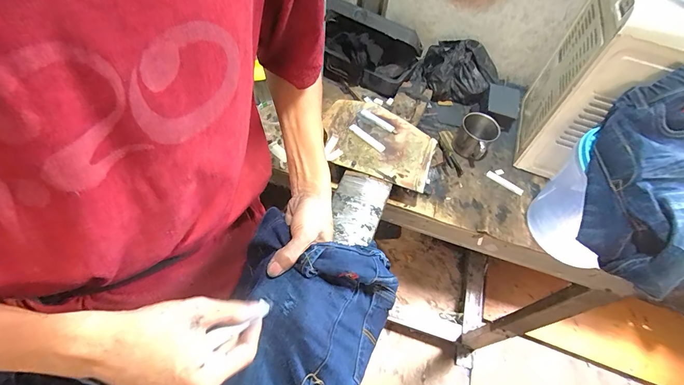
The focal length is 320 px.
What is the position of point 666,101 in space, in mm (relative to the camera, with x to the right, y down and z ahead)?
(470, -131, 469)

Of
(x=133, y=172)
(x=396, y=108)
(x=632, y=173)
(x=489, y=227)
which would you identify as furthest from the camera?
(x=396, y=108)

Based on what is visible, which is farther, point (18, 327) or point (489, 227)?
point (489, 227)

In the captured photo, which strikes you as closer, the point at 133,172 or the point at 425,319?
the point at 133,172

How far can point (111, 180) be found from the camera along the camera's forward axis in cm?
23.6

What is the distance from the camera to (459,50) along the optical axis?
0.787 meters

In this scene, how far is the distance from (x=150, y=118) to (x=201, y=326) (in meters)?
0.177

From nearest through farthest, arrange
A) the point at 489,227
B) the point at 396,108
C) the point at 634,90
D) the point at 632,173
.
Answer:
the point at 632,173
the point at 634,90
the point at 489,227
the point at 396,108

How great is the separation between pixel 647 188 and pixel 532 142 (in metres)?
0.272

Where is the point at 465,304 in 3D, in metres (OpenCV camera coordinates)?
(0.515, 0.468, 1.348)

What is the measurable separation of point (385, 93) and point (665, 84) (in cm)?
50.2

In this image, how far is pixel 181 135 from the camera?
0.258 metres

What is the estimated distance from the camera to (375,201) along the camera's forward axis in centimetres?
60.4

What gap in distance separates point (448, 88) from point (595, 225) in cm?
50.6

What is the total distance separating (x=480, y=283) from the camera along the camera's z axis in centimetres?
138.6

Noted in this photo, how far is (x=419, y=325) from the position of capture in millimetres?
1320

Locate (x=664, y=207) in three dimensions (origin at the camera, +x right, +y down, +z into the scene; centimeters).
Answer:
(41.2, 2.0, 41.3)

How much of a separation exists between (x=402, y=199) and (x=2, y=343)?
58.6 centimetres

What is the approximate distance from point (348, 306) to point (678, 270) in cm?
42.9

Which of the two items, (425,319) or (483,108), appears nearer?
(483,108)

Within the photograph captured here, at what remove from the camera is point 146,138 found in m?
0.237

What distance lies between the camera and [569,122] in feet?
2.000

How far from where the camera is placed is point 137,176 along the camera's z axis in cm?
25.3
